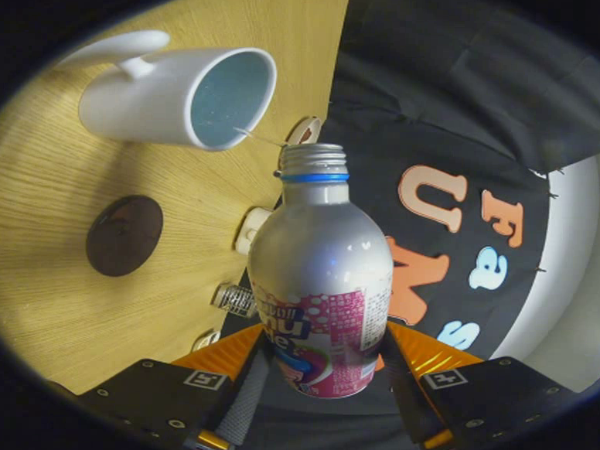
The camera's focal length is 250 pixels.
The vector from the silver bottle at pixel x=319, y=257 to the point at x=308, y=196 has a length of 2.8 centimetres.
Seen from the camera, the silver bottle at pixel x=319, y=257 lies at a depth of 8.8 centimetres.
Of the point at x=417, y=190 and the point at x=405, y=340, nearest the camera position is the point at x=405, y=340.
